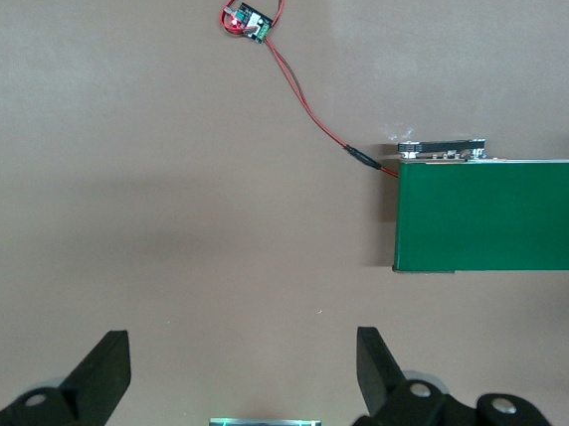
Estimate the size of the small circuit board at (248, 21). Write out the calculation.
Physical span ≈ 5.2 cm
Opposite edges: (233, 13), (267, 32)
Span in pixels = √((267 − 233)² + (32 − 13)²) = 39 px
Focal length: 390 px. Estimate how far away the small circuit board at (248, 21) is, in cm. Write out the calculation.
Distance = focal length × physical span ÷ span in pixels = 390 × 5.2 ÷ 39 = 52.0 cm
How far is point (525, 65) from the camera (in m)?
0.525
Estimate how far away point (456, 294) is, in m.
0.603
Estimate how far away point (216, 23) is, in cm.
53.0
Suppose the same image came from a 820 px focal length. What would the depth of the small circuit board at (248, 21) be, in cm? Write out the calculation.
Distance = focal length × physical span ÷ span in pixels = 820 × 5.2 ÷ 39 = 109.3 cm
